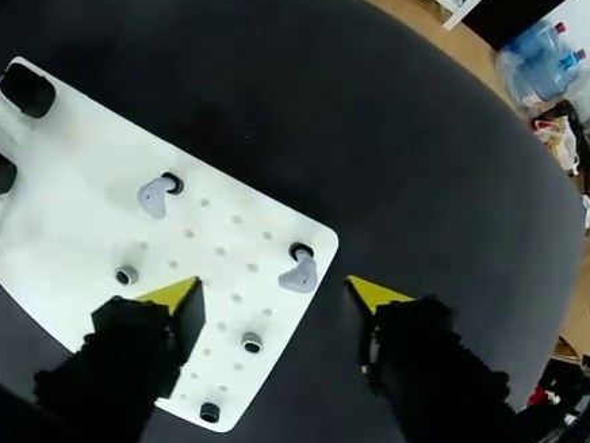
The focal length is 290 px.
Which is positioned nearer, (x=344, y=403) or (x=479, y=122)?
(x=344, y=403)

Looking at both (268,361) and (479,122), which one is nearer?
(268,361)

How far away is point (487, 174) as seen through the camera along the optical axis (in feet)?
0.635

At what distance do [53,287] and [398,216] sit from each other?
0.758 ft

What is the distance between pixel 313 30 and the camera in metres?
0.172

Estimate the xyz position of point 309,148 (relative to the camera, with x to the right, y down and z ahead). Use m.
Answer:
(0.009, -0.044, 0.168)

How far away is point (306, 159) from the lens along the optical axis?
0.550 feet

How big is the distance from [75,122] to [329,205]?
0.173m

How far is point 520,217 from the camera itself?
0.660 feet

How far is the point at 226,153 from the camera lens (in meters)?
0.161

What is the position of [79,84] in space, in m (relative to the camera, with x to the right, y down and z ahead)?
(-0.154, -0.091, 0.143)

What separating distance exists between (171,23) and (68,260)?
0.582ft

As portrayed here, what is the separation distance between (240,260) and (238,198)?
0.112 feet

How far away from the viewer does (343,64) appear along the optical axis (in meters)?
0.174

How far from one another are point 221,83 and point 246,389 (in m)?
0.192

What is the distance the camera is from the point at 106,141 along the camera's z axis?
0.462 feet

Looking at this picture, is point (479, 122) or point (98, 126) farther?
point (479, 122)

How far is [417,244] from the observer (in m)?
0.179

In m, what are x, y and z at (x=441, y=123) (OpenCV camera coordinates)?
(0.112, -0.069, 0.186)

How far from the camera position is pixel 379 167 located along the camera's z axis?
0.176 meters

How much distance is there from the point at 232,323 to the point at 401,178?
0.450 ft
